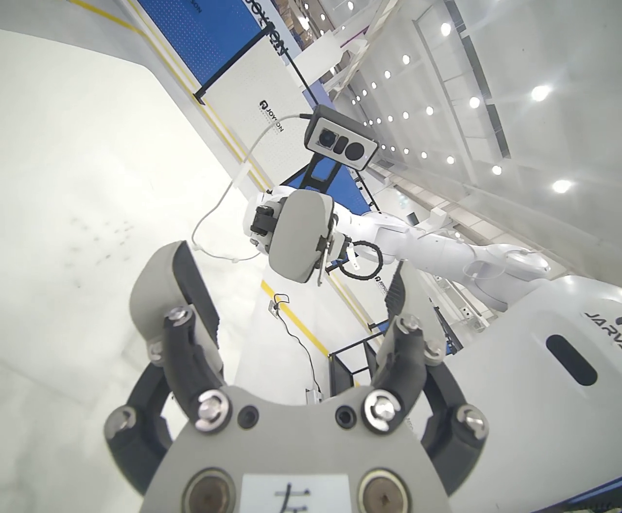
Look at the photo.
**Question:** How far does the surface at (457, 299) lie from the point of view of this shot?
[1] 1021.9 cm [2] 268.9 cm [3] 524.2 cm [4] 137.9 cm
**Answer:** 3

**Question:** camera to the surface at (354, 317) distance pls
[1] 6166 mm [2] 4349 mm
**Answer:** 2

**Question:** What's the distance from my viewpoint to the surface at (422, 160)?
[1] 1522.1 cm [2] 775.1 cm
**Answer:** 2

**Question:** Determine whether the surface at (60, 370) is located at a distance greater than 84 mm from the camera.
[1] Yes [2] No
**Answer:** 1

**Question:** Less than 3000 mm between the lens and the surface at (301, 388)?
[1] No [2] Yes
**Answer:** 2

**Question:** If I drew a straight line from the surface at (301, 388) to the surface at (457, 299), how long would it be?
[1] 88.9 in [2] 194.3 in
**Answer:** 2

